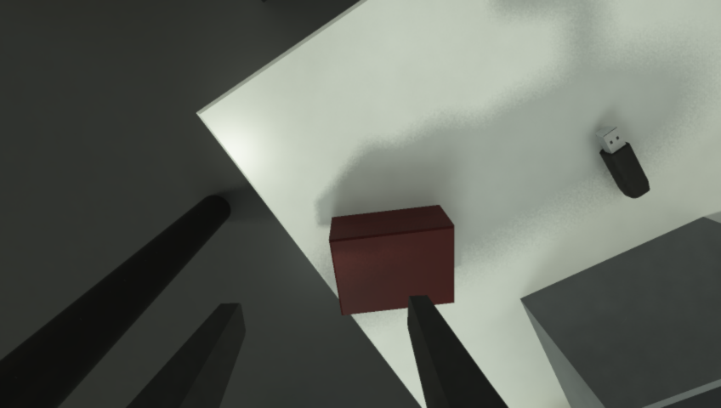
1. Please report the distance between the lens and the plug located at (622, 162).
Somewhere near 0.165m.
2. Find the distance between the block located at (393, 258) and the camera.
The camera is 0.160m from the block located at (393, 258).
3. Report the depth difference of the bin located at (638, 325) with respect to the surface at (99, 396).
Estimated -1.049m.
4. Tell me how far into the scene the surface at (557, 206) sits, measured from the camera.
0.186m, roughly.
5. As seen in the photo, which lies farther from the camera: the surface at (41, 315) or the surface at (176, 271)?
The surface at (41, 315) is further away.
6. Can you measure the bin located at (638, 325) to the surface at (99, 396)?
The distance is about 1.719m.
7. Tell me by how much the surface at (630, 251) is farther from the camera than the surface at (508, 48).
It's 0.044m farther away.
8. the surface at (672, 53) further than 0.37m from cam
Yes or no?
no
